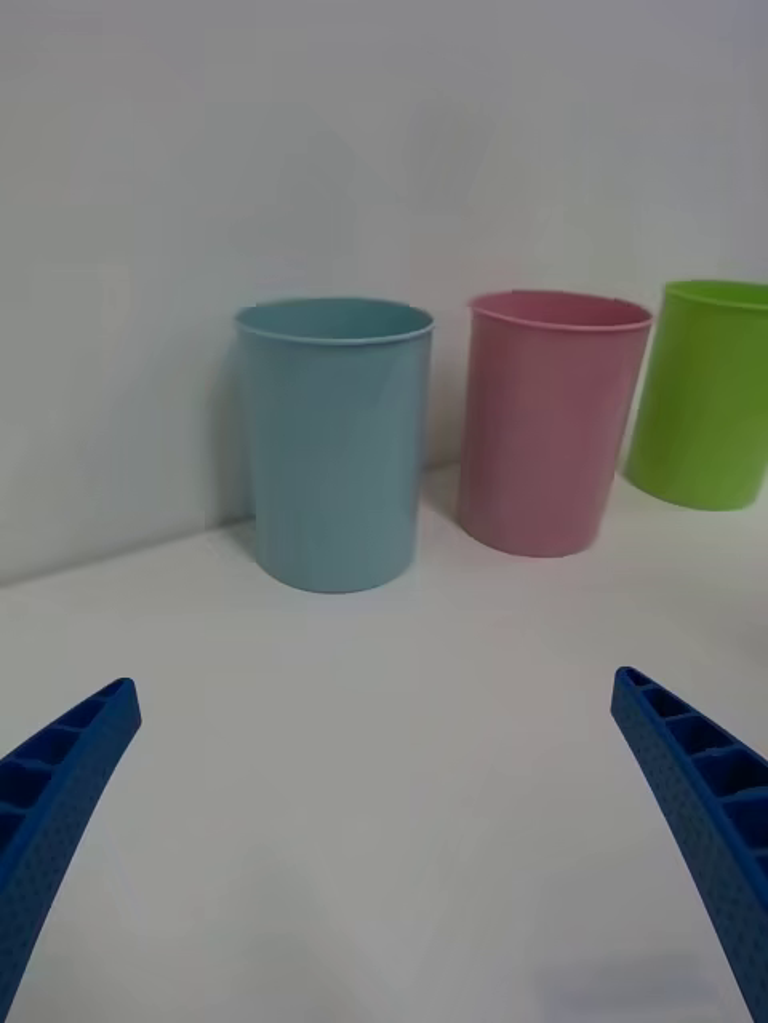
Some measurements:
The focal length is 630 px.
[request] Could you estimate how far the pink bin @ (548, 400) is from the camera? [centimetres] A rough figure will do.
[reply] Close to 53 cm.
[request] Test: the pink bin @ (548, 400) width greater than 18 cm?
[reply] nope
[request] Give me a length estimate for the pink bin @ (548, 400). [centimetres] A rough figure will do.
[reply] Around 27 cm long.
